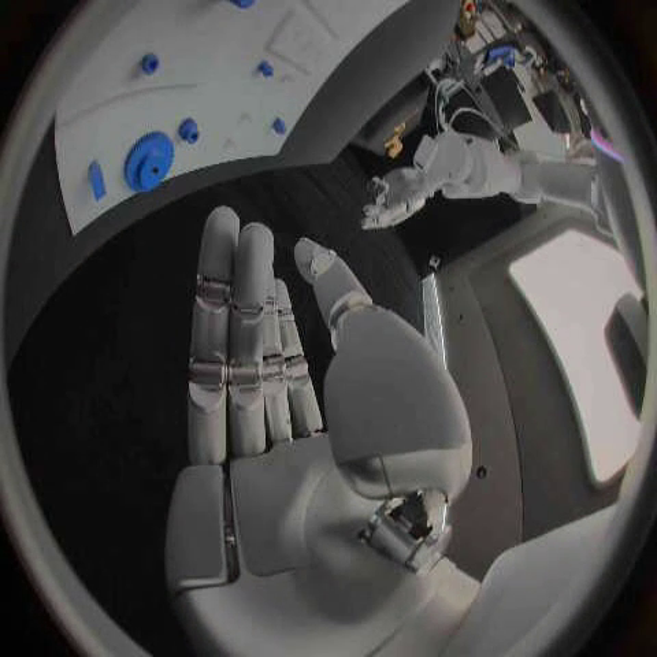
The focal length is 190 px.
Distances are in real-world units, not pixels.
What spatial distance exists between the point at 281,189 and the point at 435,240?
2.506 metres

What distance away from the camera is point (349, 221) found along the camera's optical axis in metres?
1.494

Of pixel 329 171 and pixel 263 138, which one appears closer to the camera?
pixel 263 138

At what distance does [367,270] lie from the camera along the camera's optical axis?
1473mm

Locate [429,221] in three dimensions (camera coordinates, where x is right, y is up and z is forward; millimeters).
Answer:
(1609, 1305, 2365)

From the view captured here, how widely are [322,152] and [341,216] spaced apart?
0.932m

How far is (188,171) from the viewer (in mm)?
183

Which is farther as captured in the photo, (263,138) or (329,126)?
(329,126)

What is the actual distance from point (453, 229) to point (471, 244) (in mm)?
356

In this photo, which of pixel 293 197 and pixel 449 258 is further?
pixel 449 258

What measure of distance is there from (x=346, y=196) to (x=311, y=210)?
66.4 cm

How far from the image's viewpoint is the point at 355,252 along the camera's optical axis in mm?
1411

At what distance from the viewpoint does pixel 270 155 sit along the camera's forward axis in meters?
0.331

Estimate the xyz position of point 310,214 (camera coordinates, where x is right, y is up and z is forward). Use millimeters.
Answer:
(-89, 605, 1135)

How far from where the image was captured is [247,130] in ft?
0.699

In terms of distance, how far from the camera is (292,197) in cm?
105.2

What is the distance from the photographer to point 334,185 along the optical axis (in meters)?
1.499

